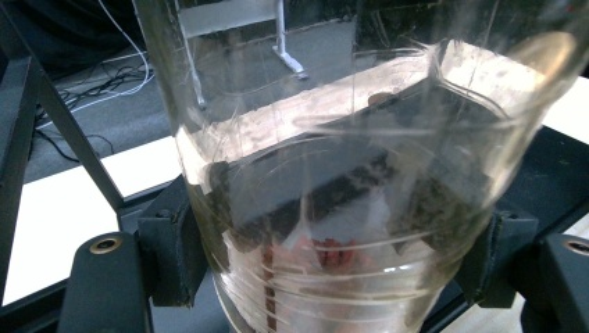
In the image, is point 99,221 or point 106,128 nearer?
point 99,221

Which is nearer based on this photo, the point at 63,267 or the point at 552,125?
the point at 63,267

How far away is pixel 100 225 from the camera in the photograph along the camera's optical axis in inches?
10.01

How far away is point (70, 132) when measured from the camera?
20.2 cm

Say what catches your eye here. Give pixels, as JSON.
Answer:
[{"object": "glass", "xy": [347, 172]}]

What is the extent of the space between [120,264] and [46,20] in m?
2.265

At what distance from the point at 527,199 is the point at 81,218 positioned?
37.5 centimetres

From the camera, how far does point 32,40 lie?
5.544 feet

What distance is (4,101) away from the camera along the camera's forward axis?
0.127 m

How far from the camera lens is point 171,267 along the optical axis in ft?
0.237

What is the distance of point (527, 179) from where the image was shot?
0.837ft

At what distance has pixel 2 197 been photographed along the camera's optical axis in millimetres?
88

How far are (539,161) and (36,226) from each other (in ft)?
1.464

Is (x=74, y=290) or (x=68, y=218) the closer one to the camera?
(x=74, y=290)

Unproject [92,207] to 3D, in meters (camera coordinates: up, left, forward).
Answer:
(-0.037, 0.183, 0.271)

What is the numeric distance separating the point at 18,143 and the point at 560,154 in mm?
385

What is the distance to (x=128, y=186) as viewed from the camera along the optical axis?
0.293 m

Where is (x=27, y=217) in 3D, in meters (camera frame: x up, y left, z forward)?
(-0.045, 0.237, 0.265)
